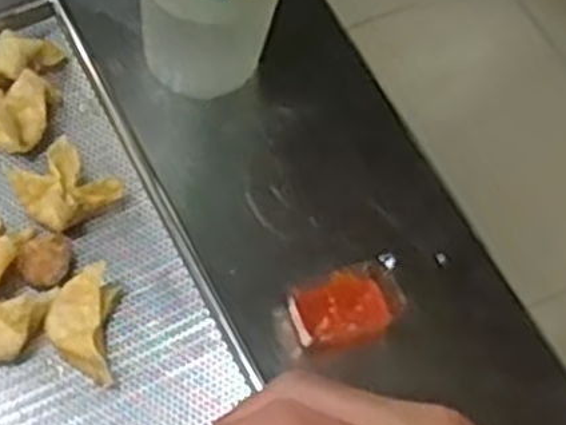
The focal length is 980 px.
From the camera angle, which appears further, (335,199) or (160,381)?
(335,199)

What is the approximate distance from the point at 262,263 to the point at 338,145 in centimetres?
12.1

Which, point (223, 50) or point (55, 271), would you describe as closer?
point (55, 271)

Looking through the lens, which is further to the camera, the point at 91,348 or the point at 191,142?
the point at 191,142

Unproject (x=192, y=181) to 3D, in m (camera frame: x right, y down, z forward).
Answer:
(-0.072, -0.025, 0.786)

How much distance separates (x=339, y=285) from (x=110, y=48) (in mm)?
291

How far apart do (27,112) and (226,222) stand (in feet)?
0.586

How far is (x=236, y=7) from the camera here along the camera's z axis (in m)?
0.712

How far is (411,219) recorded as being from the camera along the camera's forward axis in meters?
0.795

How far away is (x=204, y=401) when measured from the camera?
2.238 feet

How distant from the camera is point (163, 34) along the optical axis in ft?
2.578

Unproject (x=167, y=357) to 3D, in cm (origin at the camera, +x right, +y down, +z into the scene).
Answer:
(-8.2, 10.3, 69.8)

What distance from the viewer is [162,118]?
0.816 m

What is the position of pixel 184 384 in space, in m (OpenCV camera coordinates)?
(-0.069, 0.120, 0.689)

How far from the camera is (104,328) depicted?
27.41 inches

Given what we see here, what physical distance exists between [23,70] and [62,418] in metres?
0.267

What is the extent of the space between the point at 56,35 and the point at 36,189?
0.156 m

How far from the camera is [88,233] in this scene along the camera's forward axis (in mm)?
748

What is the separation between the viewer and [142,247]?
741 millimetres

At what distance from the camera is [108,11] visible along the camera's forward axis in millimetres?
850

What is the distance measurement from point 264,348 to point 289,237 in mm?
91
